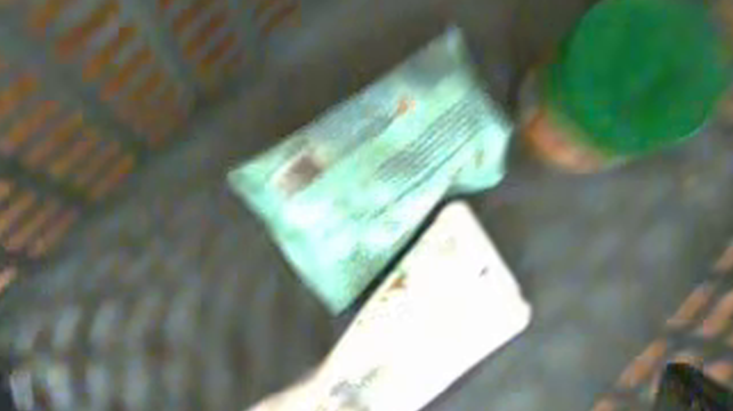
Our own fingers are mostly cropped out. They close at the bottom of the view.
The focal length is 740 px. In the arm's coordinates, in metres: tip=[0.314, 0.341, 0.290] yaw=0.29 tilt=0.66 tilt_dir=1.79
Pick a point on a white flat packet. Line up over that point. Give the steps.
White flat packet: pixel (361, 364)
Where the gripper would land: (307, 329)
Error right in the image: about 0.024 m
Error up in the image: about -0.013 m
Image right, in the arm's axes = (cos(yaw), sin(yaw)) = (cos(0.29), sin(0.29)) = (0.958, 0.286)
Image up, in the arm's axes = (-sin(yaw), cos(yaw)) = (-0.286, 0.958)
Move = error right * image right + error up * image up = 0.024 * (0.958, 0.286) + (-0.013) * (-0.286, 0.958) = (0.027, -0.006) m
New position = tip + move = (0.314, 0.341) + (0.027, -0.006) = (0.341, 0.335) m
Distance to move = sqrt(0.027^2 + (-0.006)^2) = 0.028 m
Lined up before the move (within 0.02 m)? 0.028 >= 0.02, so no
